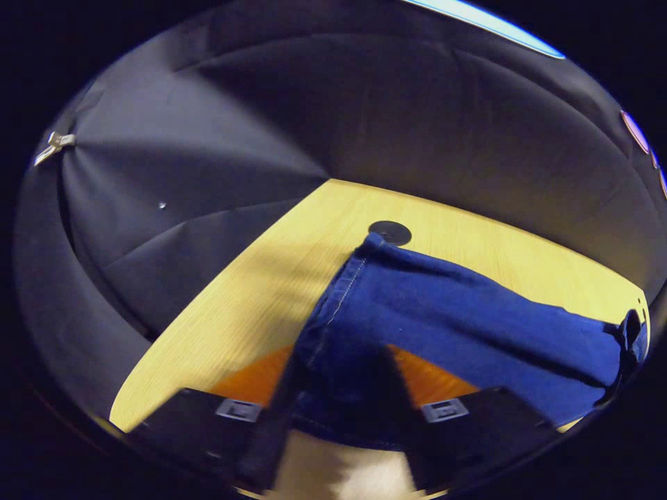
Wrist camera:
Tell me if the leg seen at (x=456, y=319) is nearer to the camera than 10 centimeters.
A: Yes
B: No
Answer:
B
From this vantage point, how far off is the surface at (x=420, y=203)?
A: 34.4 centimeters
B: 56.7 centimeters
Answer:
A
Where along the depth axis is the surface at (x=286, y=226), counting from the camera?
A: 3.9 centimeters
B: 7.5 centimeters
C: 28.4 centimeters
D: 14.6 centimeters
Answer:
C
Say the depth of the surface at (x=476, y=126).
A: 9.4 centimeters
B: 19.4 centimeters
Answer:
B
